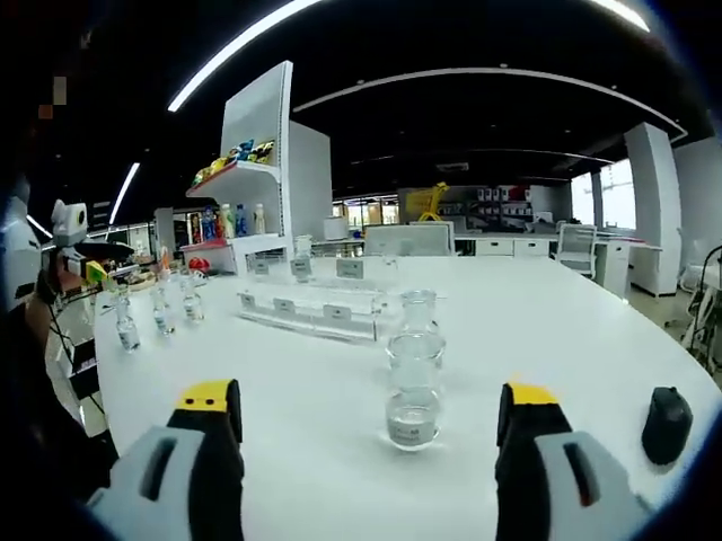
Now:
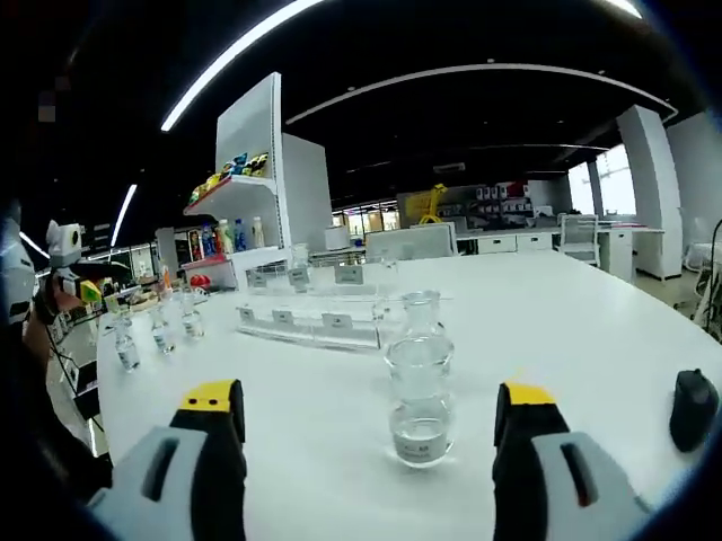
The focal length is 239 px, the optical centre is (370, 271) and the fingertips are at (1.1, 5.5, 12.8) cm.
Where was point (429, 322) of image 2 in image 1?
[424, 320]
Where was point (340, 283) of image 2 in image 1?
[341, 276]
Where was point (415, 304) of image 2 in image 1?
[413, 303]
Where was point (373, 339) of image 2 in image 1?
[370, 332]
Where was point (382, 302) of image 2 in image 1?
[381, 297]
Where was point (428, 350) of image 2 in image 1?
[425, 346]
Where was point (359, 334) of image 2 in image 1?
[357, 325]
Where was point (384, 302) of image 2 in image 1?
[382, 297]
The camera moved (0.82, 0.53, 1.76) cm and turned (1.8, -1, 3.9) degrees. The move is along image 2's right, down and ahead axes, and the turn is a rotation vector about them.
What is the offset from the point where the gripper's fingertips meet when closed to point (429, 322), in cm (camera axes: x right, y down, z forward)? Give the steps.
In image 1: (424, 320)
Lens distortion: small
Corrected for the turn = (424, 320) rotated by (-1.8, 1, -3.9) degrees = (432, 324)
Shift in x = 432 − 429 = 3 px, too small to triangulate
Depth ≈ 22.3 cm
Right of the camera ≈ 5.7 cm
Down from the camera ≈ 5.0 cm
Offset = (right, down, depth) − fingertips = (5.7, 5.0, 22.3) − (1.1, 5.5, 12.8) = (4.6, -0.5, 9.5) cm
Between the fingers? no
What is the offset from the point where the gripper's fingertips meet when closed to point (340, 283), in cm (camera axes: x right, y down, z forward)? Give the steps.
In image 1: (341, 276)
Lens distortion: small
Corrected for the turn = (341, 276) rotated by (-1.8, 1, -3.9) degrees = (346, 285)
Shift in x = 346 − 340 = 6 px, too small to triangulate
Depth ≈ 38.3 cm
Right of the camera = (x − centre x) × depth ÷ focal length = (340 − 370) × 38.3 ÷ 239 = -4.8 cm
Down from the camera = (y − centre y) × depth ÷ focal length = (283 − 271) × 38.3 ÷ 239 = 1.9 cm
Offset = (right, down, depth) − fingertips = (-4.8, 1.9, 38.3) − (1.1, 5.5, 12.8) = (-5.9, -3.6, 25.5) cm
Between the fingers? no
